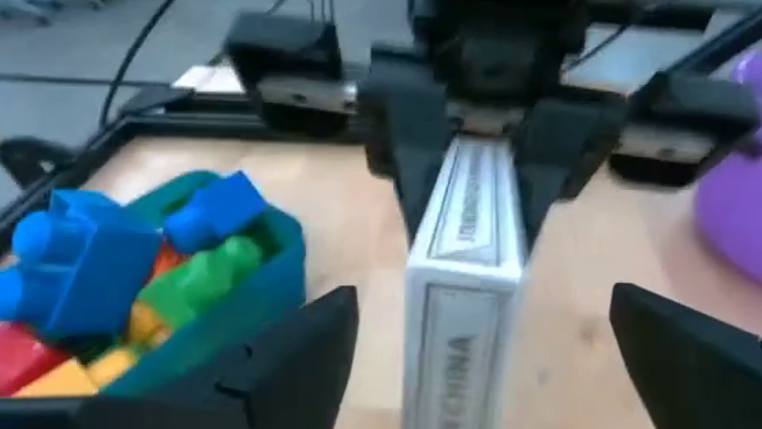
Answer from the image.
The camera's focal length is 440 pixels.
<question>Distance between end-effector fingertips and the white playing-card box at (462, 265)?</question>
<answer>Approximately 37 millimetres.</answer>
